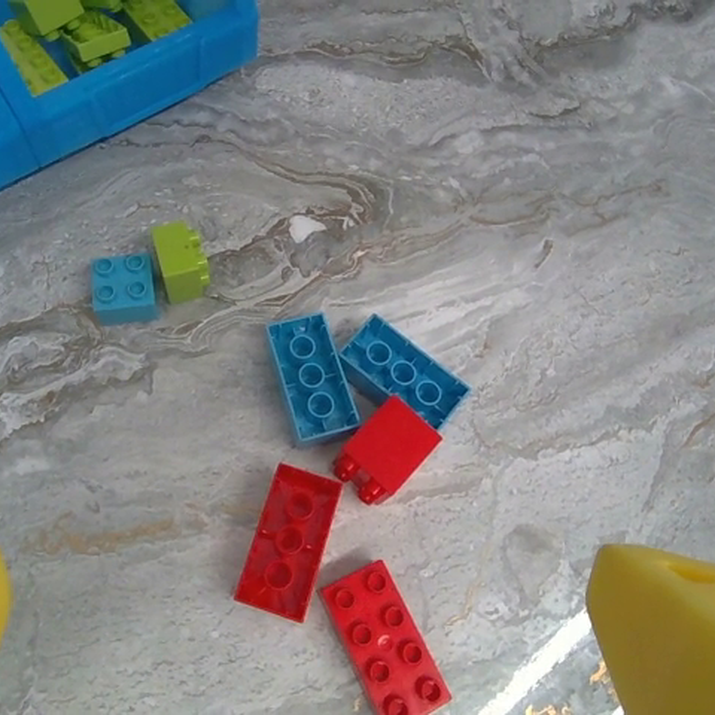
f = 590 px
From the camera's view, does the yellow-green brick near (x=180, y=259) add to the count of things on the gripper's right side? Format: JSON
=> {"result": "no"}
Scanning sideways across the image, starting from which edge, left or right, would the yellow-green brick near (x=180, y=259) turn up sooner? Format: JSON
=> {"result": "left"}
